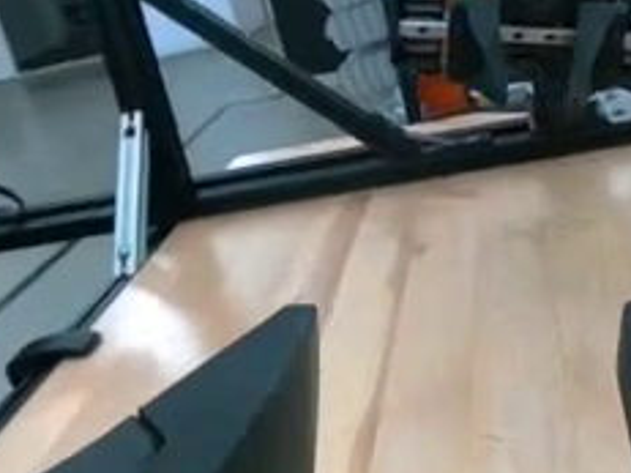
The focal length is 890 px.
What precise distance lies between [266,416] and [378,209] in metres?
0.66

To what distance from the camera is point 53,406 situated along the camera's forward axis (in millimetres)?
549

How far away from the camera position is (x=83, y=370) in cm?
58.6

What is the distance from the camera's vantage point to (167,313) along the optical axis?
0.64 meters

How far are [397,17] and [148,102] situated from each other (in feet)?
0.98

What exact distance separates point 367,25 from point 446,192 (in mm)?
2239

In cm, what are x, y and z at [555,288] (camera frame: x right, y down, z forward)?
(14.5, 3.1, 52.4)

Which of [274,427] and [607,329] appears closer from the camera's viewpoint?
[274,427]

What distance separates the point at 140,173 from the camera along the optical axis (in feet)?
2.53

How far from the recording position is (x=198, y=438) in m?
0.07

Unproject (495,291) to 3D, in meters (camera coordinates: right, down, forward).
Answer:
(0.112, 0.033, 0.541)

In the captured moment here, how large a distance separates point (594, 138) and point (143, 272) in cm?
39.1

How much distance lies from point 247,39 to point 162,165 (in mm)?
139

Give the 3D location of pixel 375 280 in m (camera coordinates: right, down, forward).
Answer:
(0.042, 0.029, 0.604)

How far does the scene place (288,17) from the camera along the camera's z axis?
395.7 centimetres

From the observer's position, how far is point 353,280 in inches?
24.13

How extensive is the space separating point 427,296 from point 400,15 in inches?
7.05

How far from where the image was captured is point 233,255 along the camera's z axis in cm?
71.0

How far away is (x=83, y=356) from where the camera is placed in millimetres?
604

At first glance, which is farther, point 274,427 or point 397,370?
point 397,370
